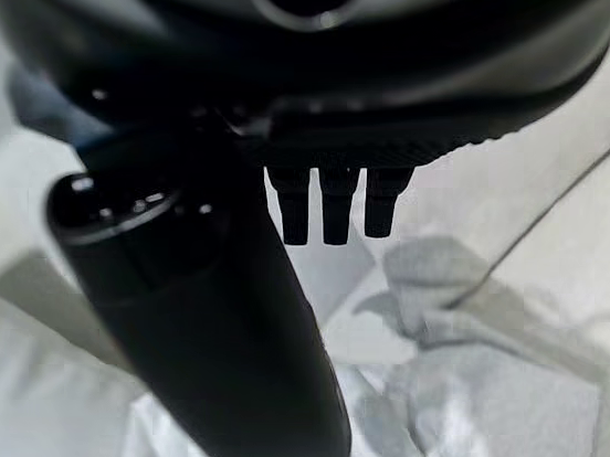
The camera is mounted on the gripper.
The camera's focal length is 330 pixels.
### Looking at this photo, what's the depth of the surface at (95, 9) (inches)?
1.9

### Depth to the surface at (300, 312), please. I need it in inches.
2.9

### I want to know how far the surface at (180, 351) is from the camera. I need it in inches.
2.5

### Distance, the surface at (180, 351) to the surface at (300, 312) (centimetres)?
2.5

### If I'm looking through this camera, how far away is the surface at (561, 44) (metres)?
0.074

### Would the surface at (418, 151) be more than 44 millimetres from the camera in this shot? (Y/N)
Y

